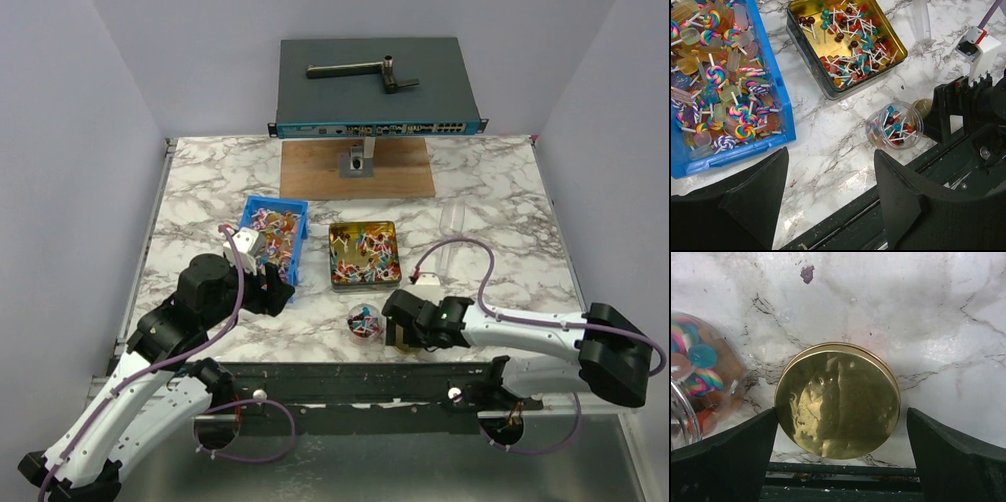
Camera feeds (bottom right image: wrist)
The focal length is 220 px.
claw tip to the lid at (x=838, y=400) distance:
0.7 inches.
